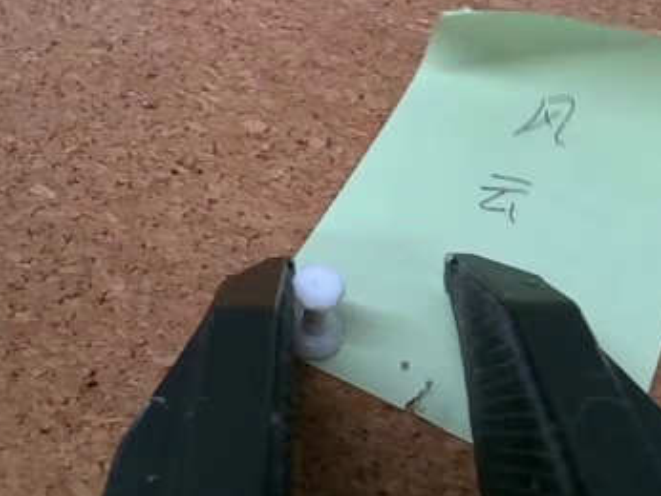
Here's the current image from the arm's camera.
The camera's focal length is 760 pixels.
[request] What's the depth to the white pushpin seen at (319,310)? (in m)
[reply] Roughly 0.094 m.
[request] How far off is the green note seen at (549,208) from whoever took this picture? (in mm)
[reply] Roughly 116 mm.
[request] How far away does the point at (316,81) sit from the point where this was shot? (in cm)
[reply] Roughly 13.2 cm.
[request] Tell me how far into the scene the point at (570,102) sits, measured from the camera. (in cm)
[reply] Roughly 12.8 cm.
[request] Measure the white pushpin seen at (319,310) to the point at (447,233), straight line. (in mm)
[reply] Roughly 29 mm.
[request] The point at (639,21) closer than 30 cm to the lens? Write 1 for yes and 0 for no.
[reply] 1
